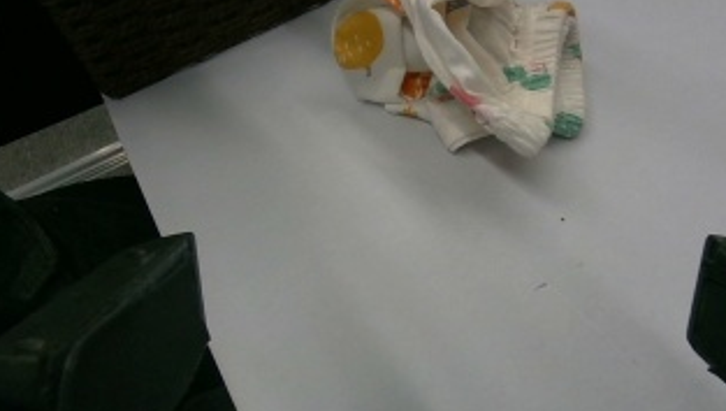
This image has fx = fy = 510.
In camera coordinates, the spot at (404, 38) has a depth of 0.248 m.
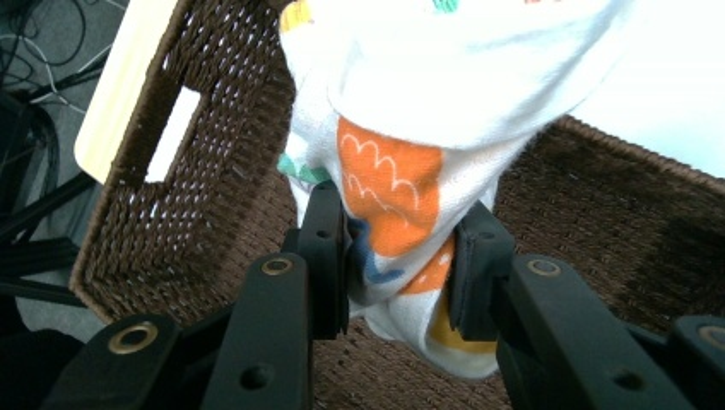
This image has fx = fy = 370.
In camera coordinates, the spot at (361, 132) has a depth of 0.075 m.
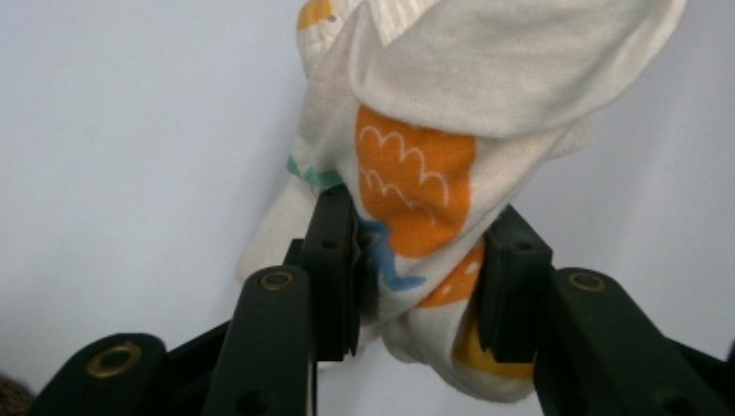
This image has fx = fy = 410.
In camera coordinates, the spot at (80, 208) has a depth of 0.202 m.
